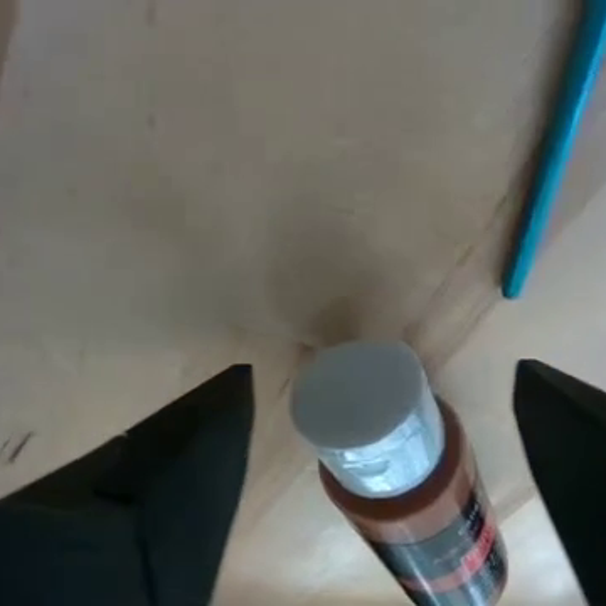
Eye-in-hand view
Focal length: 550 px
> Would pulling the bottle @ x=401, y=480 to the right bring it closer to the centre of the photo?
no
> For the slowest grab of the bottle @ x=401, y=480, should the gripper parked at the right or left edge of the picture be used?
left
